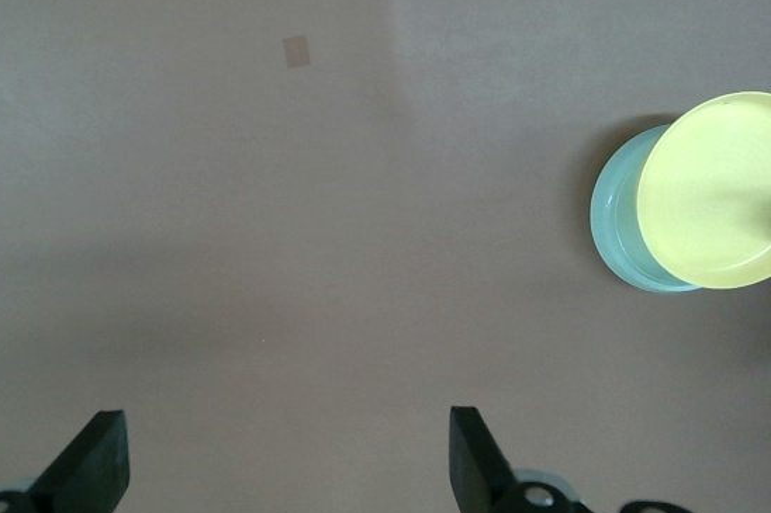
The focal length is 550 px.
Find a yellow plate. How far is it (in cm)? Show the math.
Pixel: (704, 193)
Edge pixels: (704, 104), (704, 286)
Span in the image = 286 - 104 = 182 px
Real span ~ 16.8 cm
Depth = focal length * real span / span in the image = 550 * 16.8 / 182 = 50.8 cm
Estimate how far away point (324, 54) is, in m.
0.548
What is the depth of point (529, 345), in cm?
59.0
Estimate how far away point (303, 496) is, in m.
0.611
